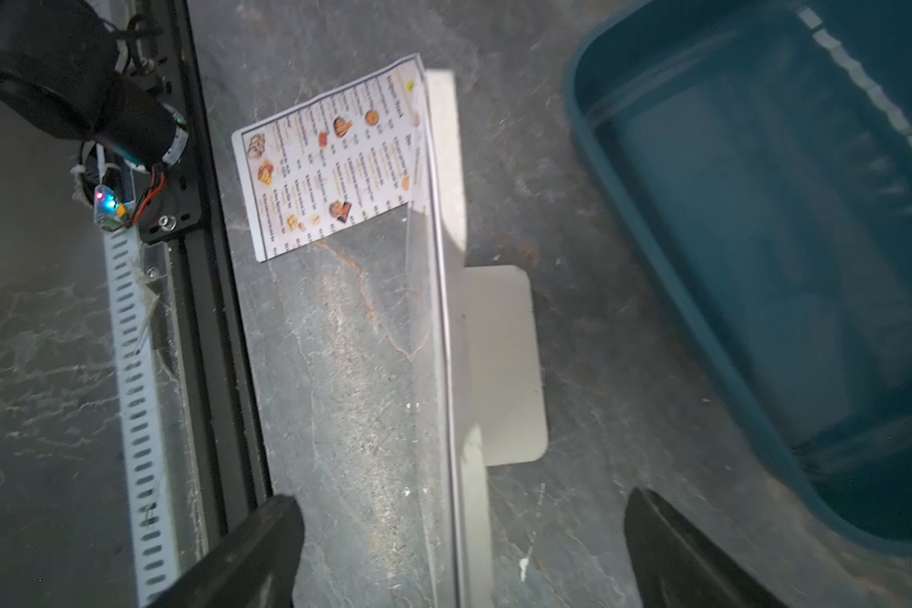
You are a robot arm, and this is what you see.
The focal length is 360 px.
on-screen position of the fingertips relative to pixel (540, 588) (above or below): Above.
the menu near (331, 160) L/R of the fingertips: Left.
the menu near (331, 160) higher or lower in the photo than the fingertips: Higher.
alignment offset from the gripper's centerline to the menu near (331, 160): 13.3 cm to the left; 4.7 cm up.
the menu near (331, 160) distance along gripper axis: 31.5 cm.
